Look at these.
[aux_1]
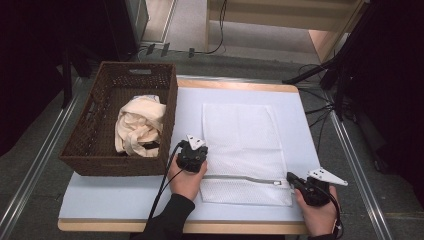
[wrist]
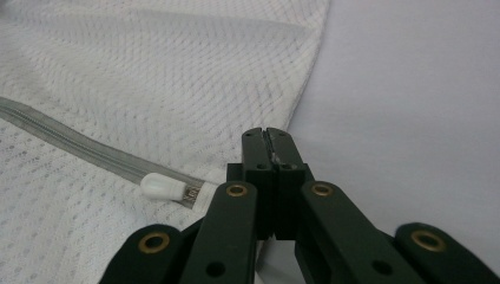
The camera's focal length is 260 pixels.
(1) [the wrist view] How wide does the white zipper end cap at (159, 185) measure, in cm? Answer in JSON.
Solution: {"answer_cm": 1.0}
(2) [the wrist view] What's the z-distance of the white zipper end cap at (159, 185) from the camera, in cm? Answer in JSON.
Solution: {"answer_cm": 11.2}
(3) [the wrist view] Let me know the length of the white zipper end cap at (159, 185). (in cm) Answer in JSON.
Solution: {"answer_cm": 2.0}
